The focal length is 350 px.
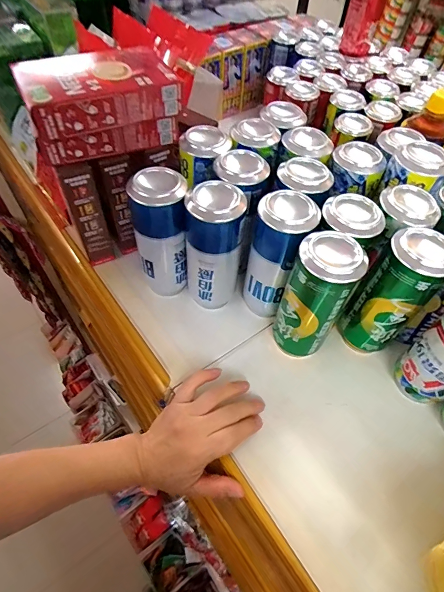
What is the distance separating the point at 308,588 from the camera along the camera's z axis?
314 millimetres

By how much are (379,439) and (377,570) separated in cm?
11.9

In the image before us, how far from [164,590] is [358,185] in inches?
59.77

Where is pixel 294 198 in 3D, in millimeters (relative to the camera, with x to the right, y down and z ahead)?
(74, -100, 361)

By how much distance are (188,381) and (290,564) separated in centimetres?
19.4

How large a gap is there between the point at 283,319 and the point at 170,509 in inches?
50.00

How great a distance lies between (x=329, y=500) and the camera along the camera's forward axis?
14.10 inches

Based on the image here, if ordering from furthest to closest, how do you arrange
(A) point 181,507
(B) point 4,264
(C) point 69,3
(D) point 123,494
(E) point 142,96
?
1. (D) point 123,494
2. (A) point 181,507
3. (B) point 4,264
4. (C) point 69,3
5. (E) point 142,96

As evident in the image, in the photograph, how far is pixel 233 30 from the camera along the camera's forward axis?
74.2cm

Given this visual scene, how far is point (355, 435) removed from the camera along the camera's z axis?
1.286 ft

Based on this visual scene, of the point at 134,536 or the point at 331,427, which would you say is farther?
the point at 134,536

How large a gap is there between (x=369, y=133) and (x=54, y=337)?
1.812 meters

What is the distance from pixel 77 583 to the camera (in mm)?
1354

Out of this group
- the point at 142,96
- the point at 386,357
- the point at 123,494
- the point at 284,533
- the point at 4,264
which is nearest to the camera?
the point at 284,533

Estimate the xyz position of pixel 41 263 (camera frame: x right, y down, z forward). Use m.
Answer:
(-0.588, -0.105, 1.147)

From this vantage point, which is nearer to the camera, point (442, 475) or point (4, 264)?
point (442, 475)

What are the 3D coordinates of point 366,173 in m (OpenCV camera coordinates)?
(0.173, -0.147, 0.422)

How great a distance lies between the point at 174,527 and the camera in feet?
4.300

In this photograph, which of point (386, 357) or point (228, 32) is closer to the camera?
point (386, 357)

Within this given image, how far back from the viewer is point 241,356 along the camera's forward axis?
0.438 metres

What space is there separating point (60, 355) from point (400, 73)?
1917 mm

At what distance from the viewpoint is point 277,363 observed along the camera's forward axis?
432mm

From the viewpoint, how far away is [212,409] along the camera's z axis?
1.210ft
